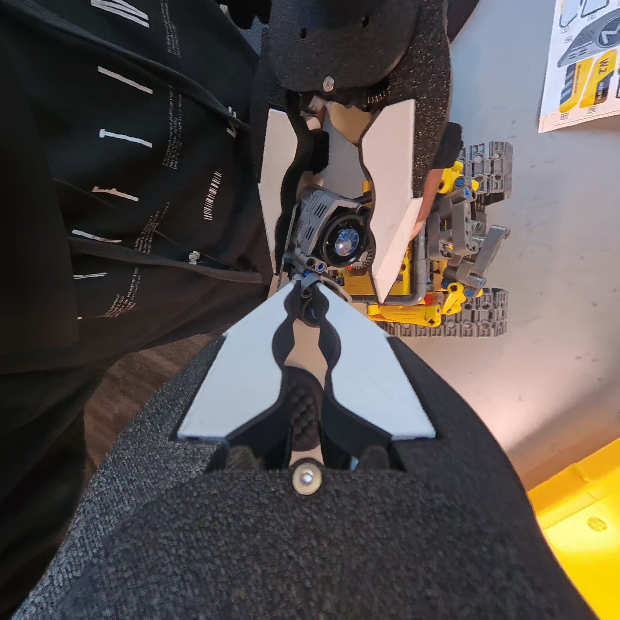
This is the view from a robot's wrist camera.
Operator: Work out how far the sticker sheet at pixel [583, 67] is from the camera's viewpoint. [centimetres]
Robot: 22.7 cm
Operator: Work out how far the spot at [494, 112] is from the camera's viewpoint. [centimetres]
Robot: 26.1 cm
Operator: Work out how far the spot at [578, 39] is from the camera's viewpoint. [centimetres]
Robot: 22.7 cm
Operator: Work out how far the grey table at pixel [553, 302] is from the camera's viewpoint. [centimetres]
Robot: 26.4 cm
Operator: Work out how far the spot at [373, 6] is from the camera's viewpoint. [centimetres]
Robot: 10.5 cm
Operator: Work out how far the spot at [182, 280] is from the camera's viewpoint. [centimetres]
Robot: 26.5 cm
